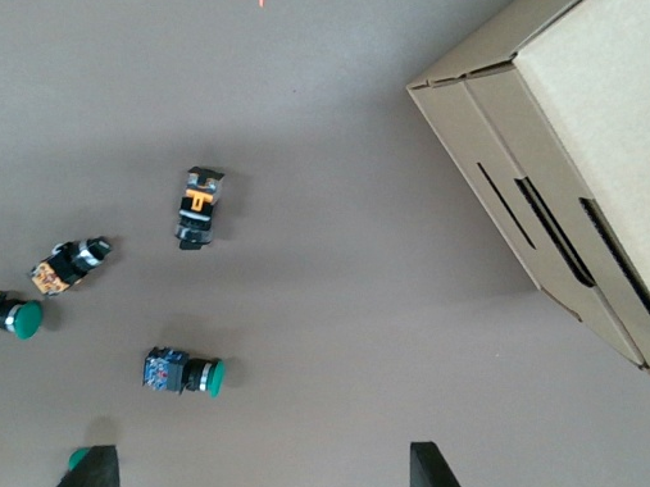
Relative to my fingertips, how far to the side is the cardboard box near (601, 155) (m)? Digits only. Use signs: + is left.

-0.142

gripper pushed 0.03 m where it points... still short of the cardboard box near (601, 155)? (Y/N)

Y

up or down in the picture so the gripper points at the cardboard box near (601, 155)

up

